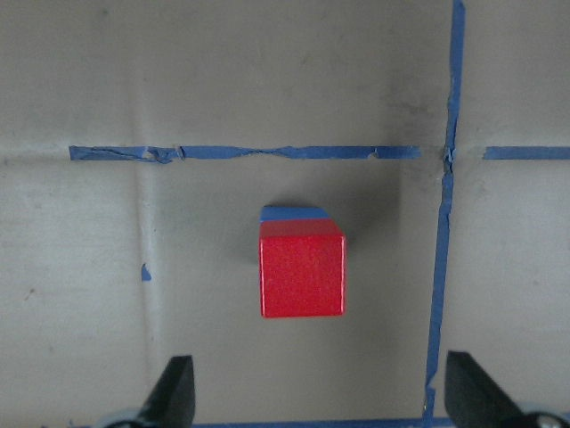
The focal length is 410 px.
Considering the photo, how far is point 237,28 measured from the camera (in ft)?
0.977

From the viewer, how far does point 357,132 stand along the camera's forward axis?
31.5cm

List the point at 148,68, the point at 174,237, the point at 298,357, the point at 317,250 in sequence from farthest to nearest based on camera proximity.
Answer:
1. the point at 298,357
2. the point at 174,237
3. the point at 148,68
4. the point at 317,250

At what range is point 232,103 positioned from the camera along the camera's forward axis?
12.12 inches

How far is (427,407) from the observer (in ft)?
1.194

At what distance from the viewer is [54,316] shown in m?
0.336

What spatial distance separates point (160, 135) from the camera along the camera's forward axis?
311 millimetres

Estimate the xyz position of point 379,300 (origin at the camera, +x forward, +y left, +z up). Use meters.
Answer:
(0.342, -0.077, -0.071)

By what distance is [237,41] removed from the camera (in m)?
0.299

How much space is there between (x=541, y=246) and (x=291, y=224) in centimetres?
21.9

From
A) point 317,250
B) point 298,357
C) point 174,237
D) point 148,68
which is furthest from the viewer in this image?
point 298,357

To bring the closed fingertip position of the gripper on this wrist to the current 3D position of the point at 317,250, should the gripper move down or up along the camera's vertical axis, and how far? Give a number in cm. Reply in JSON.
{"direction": "up", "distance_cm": 3.8}

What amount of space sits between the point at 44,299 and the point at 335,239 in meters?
0.251

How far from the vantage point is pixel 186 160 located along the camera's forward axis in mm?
315

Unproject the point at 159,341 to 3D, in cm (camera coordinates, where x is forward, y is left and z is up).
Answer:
(34.3, 10.5, -10.6)

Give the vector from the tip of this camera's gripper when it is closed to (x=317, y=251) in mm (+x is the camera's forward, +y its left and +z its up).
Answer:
(70, -5, 37)

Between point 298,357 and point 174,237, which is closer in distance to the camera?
point 174,237

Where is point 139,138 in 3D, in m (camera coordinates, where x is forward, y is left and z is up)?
(0.310, 0.110, 0.056)

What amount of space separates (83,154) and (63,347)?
0.160m

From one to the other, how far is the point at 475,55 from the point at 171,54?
22.3 centimetres

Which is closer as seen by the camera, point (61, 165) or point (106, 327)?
point (61, 165)

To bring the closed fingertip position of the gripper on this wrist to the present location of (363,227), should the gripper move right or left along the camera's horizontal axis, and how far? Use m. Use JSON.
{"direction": "right", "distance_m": 0.049}

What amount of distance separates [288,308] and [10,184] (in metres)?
0.237

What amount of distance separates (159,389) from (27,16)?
0.966 ft

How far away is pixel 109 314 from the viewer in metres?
0.337

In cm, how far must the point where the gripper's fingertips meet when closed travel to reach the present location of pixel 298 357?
20.0

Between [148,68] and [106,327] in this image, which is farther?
[106,327]
